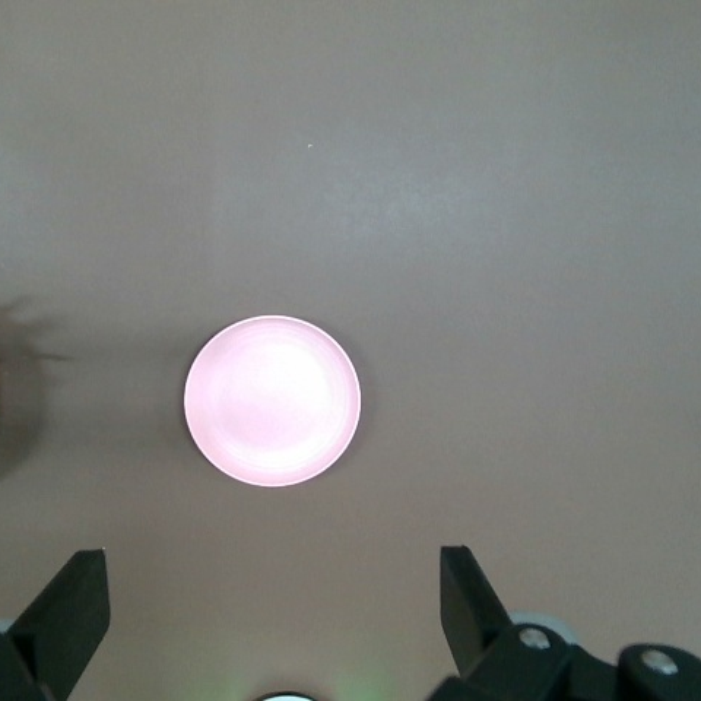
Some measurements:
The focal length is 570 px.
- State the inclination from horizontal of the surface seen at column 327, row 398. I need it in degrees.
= 8
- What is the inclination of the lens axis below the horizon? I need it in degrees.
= 79
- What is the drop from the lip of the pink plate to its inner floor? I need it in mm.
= 12
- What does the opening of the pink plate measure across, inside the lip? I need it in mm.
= 179
